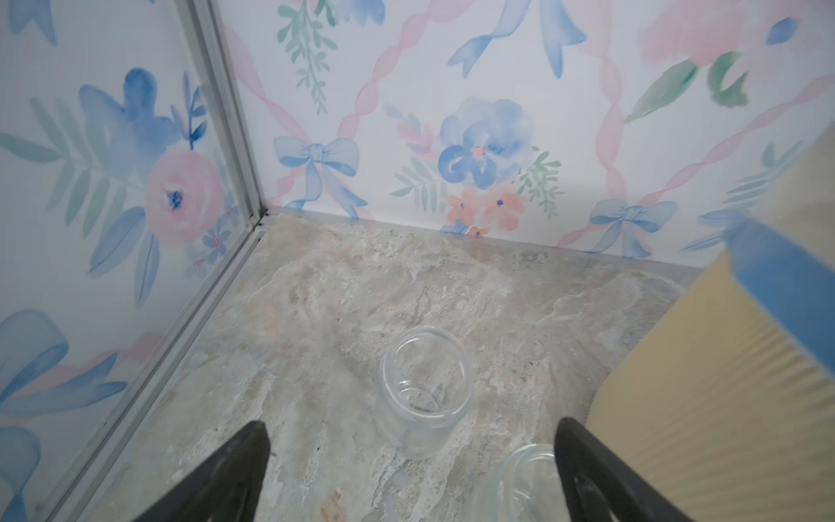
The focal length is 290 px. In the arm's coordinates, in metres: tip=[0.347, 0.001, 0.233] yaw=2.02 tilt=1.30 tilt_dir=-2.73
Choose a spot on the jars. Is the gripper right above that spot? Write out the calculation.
Jars: pixel (425, 389)
Going straight down, the gripper lands: below the picture
Offset right in the picture ≈ 0.041 m
Offset up in the picture ≈ 0.120 m
Picture right, in the arm's axes = (cos(yaw), sin(yaw)) = (cos(2.02), sin(2.02)) = (-0.434, 0.901)
Picture up, in the arm's axes = (-sin(yaw), cos(yaw)) = (-0.901, -0.434)
Move = offset right × picture right + offset up × picture up = 0.041 × (-0.434, 0.901) + 0.120 × (-0.901, -0.434) = (-0.126, -0.015) m
Target = tip + move = (0.347, 0.001) + (-0.126, -0.015) = (0.221, -0.014) m
Distance to move = √((-0.126)² + (-0.015)²) = 0.127 m
Lined up (within 0.02 m)? 0.127 ≥ 0.02, so no
